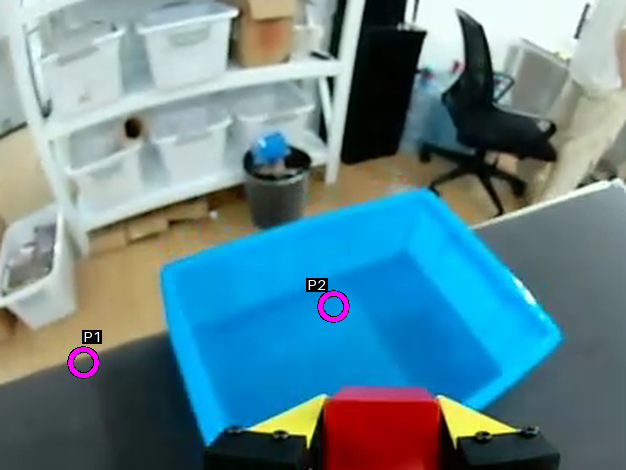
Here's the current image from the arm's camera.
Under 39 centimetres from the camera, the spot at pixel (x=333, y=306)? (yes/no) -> yes
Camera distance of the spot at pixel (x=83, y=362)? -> 24.1 centimetres
